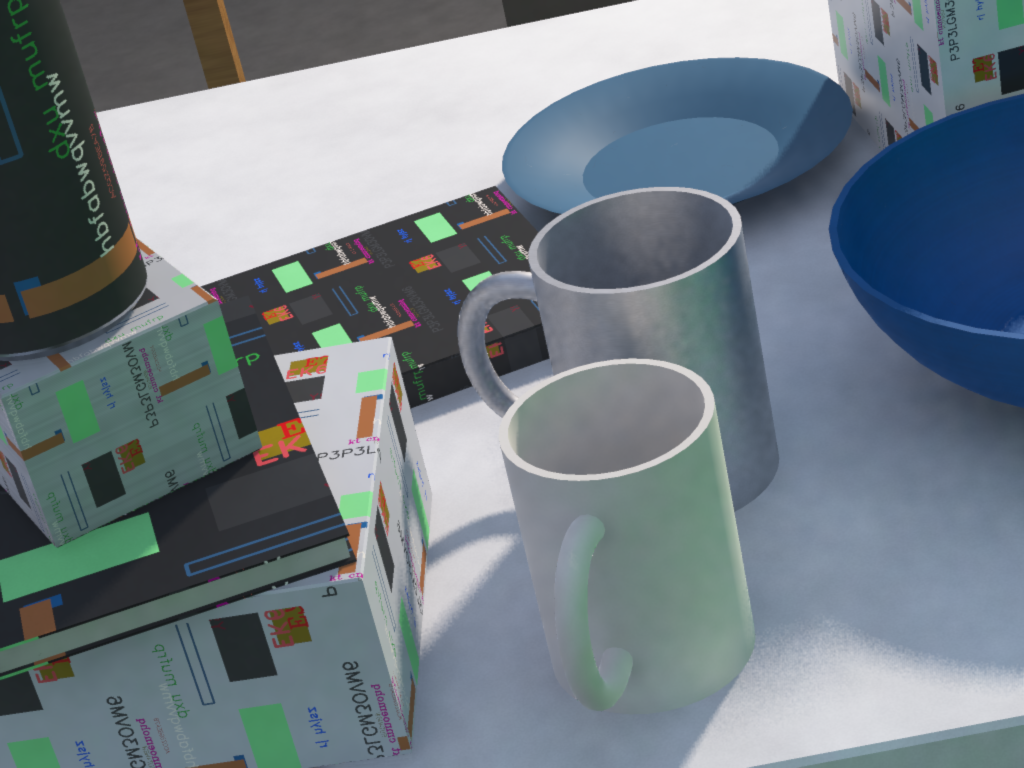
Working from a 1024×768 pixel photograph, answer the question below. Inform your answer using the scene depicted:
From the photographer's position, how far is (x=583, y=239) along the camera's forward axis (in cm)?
81.7

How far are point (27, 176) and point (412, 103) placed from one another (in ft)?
1.695

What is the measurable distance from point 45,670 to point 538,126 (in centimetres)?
45.4

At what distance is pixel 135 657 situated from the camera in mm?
706

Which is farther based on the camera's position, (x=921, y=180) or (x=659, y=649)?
(x=921, y=180)

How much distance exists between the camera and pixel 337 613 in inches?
27.40

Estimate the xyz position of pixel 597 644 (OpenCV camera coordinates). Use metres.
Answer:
(0.027, 0.082, 0.709)

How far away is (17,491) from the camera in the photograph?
2.406ft

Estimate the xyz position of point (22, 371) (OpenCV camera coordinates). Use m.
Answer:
(-0.152, -0.004, 0.698)

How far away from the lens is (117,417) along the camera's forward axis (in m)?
0.711

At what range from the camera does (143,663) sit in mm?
707

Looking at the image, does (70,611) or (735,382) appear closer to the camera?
(70,611)

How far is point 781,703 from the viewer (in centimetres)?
71.2

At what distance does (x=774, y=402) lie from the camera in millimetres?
861

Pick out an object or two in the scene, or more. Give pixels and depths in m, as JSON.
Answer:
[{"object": "plate", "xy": [679, 132], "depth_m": 1.070}]

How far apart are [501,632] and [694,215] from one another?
0.167m

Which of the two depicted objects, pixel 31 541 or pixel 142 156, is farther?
pixel 142 156

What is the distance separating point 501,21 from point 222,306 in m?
2.778
